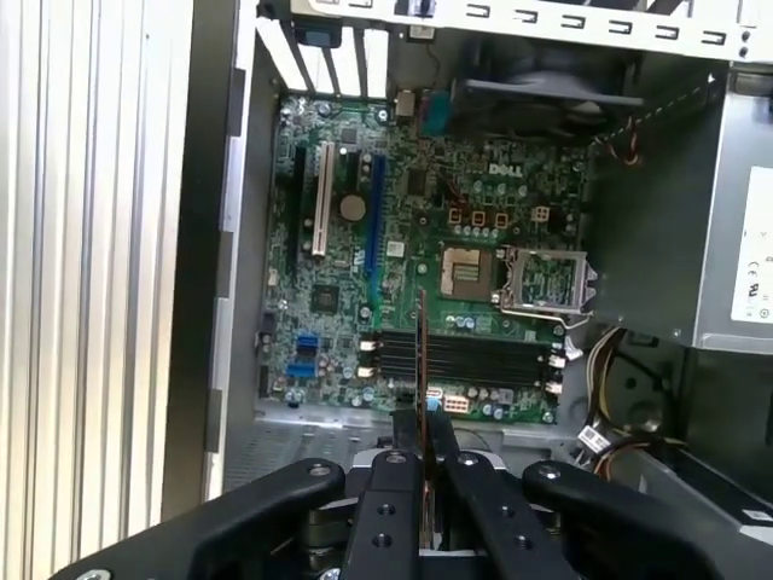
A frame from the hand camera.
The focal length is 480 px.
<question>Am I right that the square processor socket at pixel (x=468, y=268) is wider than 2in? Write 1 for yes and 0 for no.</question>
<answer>0</answer>
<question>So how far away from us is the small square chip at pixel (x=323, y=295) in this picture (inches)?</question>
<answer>15</answer>
